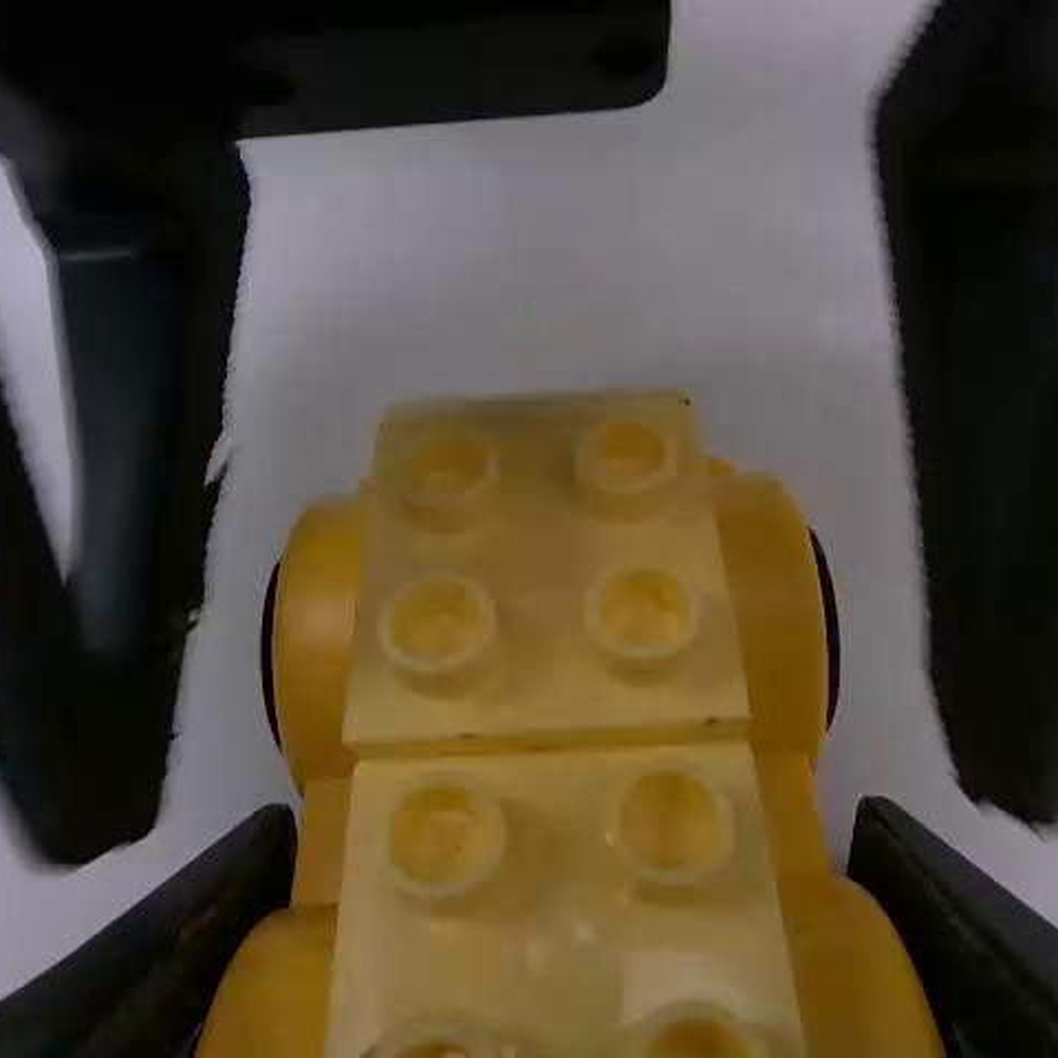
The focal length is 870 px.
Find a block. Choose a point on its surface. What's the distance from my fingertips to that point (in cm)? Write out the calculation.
Where the fingertips would meet: pixel (579, 856), depth ≈ 9.5 cm
Block: pixel (574, 902), depth ≈ 5.7 cm
Forward = object depth − fingertip depth = 5.7 − 9.5 = -3.8 cm
Right of the fingertips ≈ -0.1 cm
Down from the fingertips ≈ -1.1 cm
Distance = √(forward² + right² + down²) = √((-3.8)² + (-0.1)² + (-1.1)²) = 4.0 cm
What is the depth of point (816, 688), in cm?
8.3
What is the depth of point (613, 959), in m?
0.06
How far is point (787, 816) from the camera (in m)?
0.08
